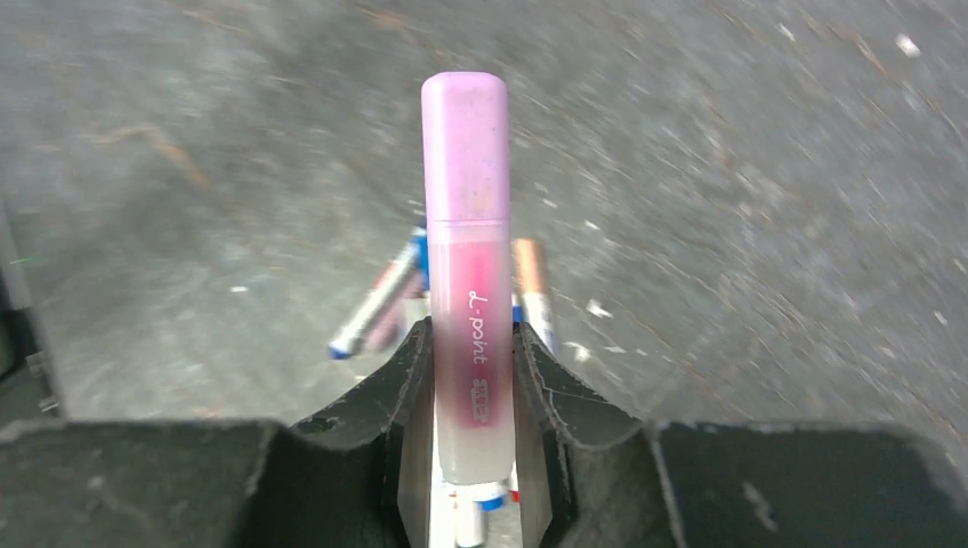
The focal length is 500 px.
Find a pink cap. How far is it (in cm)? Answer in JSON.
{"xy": [465, 96], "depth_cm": 12.8}
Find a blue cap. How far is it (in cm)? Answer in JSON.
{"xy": [495, 505], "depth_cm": 25.3}
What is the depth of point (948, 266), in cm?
22.8
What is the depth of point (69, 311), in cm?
35.2
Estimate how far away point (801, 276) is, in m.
0.24
